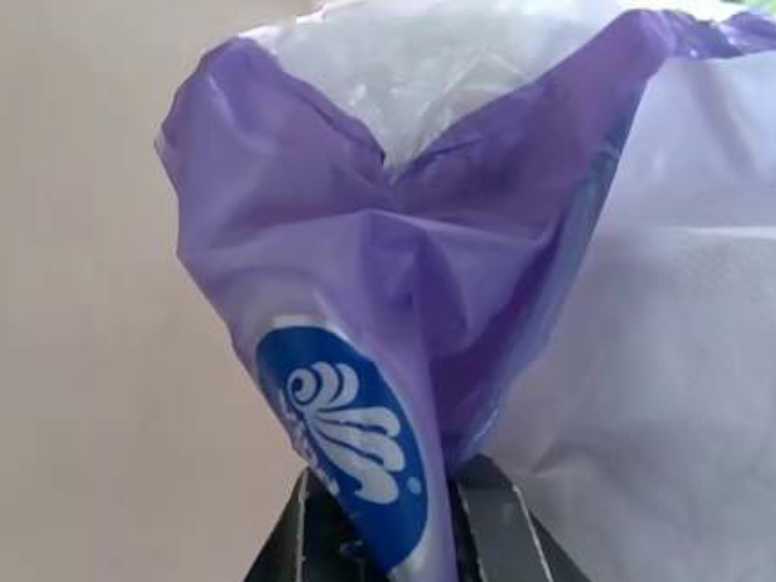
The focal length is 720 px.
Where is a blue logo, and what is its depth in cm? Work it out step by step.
Position in the image: (344, 418)
Edge pixels: (283, 327), (420, 538)
Apparent span = sqrt((420 - 283)^2 + (538 - 327)^2) = 252 px
Actual span ≈ 2.2 cm
Distance from the camera = focal length * actual span / apparent span = 720 * 2.2 / 252 = 6.3 cm
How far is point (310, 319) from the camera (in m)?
0.063
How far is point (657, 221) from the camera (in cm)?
10.0
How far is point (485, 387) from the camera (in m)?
0.078
